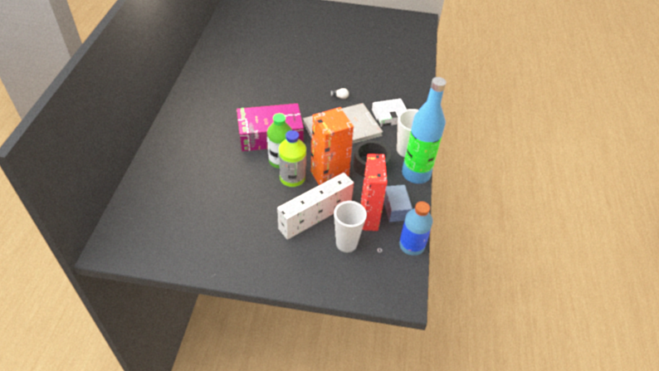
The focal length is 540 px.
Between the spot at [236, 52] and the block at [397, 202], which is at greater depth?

the spot at [236, 52]

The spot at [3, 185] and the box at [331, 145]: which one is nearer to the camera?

the box at [331, 145]

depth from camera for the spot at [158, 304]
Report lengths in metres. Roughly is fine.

1.8 m

